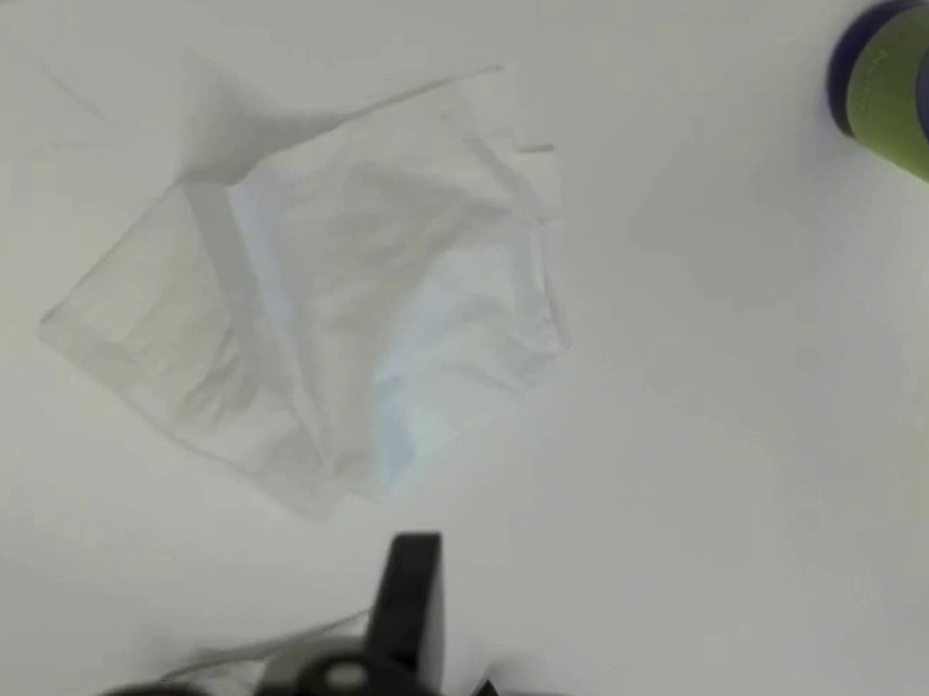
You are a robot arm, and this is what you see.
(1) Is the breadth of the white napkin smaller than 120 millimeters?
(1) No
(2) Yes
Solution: 1
